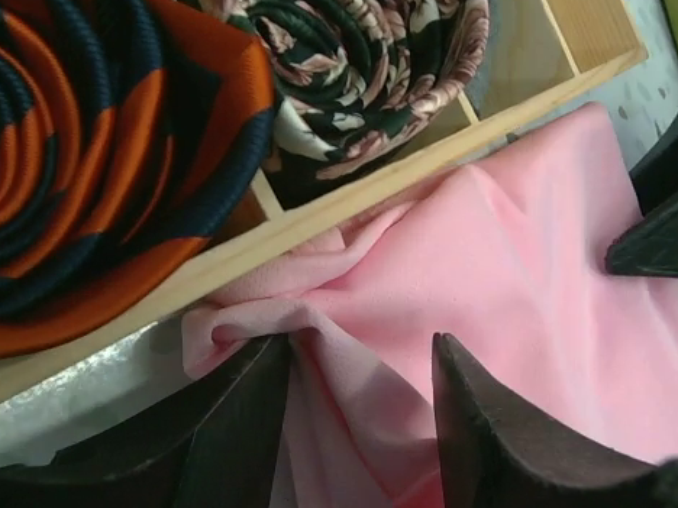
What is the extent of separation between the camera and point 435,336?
0.469 ft

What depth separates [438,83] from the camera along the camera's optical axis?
0.402ft

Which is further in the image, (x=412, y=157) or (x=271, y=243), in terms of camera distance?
(x=412, y=157)

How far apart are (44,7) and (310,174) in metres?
0.051

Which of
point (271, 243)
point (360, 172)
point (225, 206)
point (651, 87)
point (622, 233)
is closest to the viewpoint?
point (225, 206)

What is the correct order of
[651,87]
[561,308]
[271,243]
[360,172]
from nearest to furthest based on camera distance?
[271,243] < [360,172] < [561,308] < [651,87]

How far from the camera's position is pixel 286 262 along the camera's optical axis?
142 millimetres

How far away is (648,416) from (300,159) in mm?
195

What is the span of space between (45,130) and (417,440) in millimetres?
105

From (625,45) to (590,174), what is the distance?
0.070m

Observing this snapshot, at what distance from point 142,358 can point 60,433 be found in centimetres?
2.4

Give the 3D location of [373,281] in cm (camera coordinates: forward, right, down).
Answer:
(15.4, 1.0, 0.7)

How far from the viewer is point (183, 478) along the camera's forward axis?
0.072m

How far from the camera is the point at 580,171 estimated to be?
0.232 m

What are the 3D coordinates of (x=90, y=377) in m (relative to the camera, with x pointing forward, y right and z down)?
(0.138, -0.058, 0.029)

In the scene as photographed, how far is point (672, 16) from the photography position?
421 mm

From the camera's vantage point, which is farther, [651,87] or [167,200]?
[651,87]

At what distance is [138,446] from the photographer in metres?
0.077

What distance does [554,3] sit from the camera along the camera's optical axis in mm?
263

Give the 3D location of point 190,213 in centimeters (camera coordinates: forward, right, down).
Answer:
(9.2, -2.3, -0.6)

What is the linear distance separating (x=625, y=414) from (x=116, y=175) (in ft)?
0.671

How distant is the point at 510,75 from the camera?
0.712 ft

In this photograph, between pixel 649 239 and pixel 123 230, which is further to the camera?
pixel 649 239
